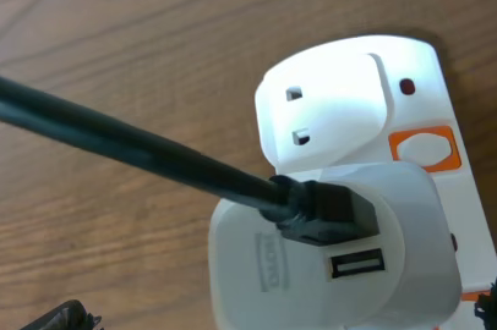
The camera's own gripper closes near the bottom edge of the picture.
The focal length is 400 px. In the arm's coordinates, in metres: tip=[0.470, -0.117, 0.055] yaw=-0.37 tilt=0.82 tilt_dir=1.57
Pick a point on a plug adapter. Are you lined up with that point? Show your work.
Plug adapter: pixel (310, 300)
Spot straight below the gripper: (283, 322)
Error right in the image ≈ 0.008 m
Error up in the image ≈ 0.005 m
Image right, in the arm's axes = (cos(yaw), sin(yaw)) = (cos(-0.37), sin(-0.37)) = (0.932, -0.362)
Image up, in the arm's axes = (-sin(yaw), cos(yaw)) = (0.362, 0.932)
Move = error right * image right + error up * image up = 0.008 * (0.932, -0.362) + 0.005 * (0.362, 0.932) = (0.009, 0.002) m
Target = tip + move = (0.470, -0.117) + (0.009, 0.002) = (0.479, -0.115) m
Distance to move = sqrt(0.009^2 + 0.002^2) = 0.009 m
Lined up (within 0.02 m)? 0.009 < 0.02, so yes
